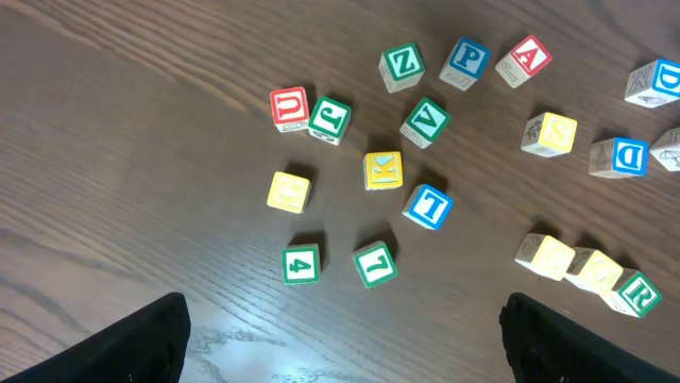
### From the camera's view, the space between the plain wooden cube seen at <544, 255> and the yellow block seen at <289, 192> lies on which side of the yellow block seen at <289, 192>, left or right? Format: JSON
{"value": "right"}

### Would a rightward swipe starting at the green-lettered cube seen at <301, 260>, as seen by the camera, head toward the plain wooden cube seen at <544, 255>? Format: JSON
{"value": "yes"}

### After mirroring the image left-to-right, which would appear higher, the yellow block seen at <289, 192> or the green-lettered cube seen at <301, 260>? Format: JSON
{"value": "the yellow block"}

